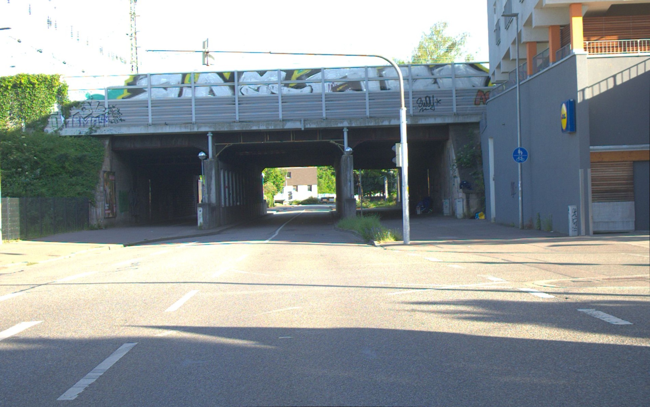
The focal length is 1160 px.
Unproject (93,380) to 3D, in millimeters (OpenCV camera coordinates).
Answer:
(-1907, 1495, 9663)

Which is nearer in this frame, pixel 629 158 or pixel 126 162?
pixel 629 158

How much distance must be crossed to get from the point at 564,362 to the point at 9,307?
9.72 metres

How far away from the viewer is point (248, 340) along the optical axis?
12020 millimetres

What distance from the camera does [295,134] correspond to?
68.5 metres

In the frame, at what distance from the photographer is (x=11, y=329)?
13.8 meters

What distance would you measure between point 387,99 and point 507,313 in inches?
2096

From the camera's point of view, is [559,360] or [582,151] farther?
[582,151]

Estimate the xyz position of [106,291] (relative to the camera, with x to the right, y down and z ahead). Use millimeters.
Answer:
(-3603, 1517, 19274)

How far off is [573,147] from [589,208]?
2.78m

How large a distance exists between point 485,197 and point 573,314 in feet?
157

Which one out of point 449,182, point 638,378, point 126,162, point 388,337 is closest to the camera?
point 638,378

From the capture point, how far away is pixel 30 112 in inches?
2631

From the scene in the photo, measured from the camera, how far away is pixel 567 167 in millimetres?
39002

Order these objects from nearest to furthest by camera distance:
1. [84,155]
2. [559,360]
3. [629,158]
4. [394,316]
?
[559,360], [394,316], [629,158], [84,155]

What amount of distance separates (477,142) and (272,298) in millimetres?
50092

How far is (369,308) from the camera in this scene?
1487 centimetres

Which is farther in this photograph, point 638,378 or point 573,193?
point 573,193

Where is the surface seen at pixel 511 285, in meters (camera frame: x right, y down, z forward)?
(2.95, 1.33, 18.19)

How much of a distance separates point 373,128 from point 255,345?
57.2 meters

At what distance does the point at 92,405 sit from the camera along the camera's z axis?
853cm

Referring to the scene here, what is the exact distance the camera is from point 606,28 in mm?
36767

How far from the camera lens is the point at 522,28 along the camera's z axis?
4788 centimetres
